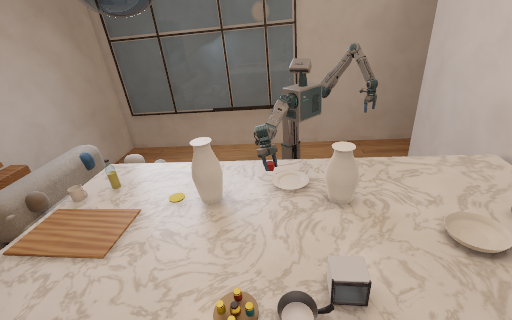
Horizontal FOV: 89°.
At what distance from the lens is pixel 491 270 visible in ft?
3.611

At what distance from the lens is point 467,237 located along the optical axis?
125.9 cm

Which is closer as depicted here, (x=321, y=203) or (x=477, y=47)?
(x=321, y=203)

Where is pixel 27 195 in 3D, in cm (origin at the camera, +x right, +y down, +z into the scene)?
(-206.0, 32.0, 235.4)

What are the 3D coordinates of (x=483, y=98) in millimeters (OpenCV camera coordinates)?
(1832, -495, 2103)

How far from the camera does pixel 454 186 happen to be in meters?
1.633

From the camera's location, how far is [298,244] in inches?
52.21

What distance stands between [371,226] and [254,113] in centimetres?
349.8

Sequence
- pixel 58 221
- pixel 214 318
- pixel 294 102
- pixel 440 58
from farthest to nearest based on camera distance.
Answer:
pixel 440 58, pixel 294 102, pixel 58 221, pixel 214 318

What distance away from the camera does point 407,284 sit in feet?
3.541

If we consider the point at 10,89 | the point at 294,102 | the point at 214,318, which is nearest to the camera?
the point at 214,318

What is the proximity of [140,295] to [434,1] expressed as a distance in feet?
15.476

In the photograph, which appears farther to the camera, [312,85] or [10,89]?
[10,89]

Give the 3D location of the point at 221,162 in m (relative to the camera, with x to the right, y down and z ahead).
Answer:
(-0.293, 0.021, 2.218)

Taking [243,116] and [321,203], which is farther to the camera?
[243,116]

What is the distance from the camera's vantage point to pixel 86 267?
1319 millimetres

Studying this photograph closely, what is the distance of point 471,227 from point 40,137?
4.380m

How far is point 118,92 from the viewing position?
15.561 feet

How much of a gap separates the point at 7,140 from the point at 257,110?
10.954ft

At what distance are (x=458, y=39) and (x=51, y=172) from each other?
13.531 ft

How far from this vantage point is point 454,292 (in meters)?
1.031

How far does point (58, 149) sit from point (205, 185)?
3.133 meters

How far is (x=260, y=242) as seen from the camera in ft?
4.469
